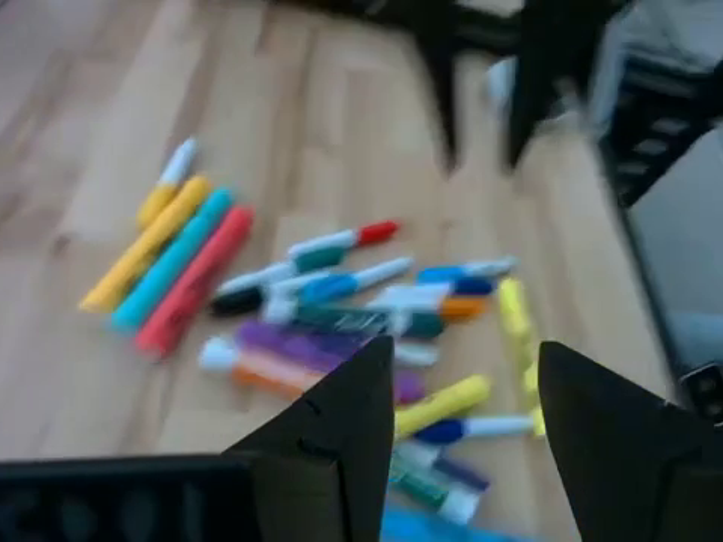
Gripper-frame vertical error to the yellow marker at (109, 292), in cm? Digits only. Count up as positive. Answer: -5.0
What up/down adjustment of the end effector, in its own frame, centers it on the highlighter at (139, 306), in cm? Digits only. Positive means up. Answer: -5.8
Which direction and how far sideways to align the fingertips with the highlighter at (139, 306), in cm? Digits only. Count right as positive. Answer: -17.9
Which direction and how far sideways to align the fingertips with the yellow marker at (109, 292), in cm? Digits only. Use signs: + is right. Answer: -19.6
